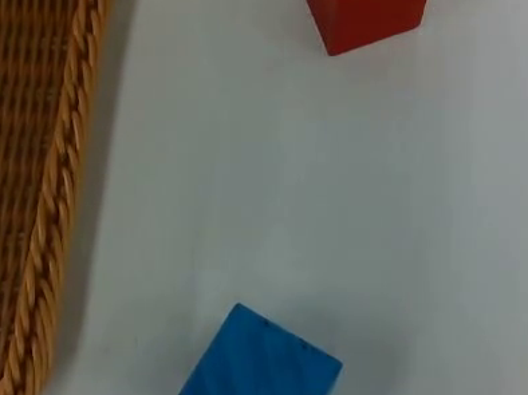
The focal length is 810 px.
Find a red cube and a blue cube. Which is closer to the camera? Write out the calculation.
Red cube: pixel (366, 6), depth: about 37.6 cm
Blue cube: pixel (259, 390), depth: about 31.9 cm
Depths: 31.9 < 37.6
Closer to the camera: blue cube
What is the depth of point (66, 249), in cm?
32.7
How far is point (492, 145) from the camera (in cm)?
39.1
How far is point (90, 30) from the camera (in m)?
0.350
